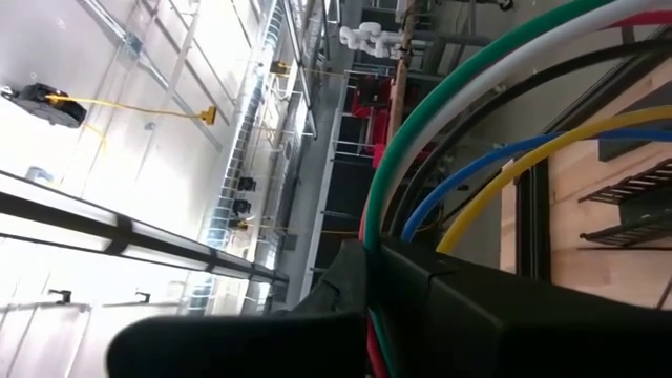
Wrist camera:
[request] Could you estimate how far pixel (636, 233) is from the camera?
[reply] 0.33 m
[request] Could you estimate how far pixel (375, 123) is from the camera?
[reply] 3.82 m
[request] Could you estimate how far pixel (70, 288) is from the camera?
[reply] 2.53 m
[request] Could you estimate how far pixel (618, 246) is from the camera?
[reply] 0.38 m
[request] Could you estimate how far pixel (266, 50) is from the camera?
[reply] 4.32 m
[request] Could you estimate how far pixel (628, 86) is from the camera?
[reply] 0.40 m
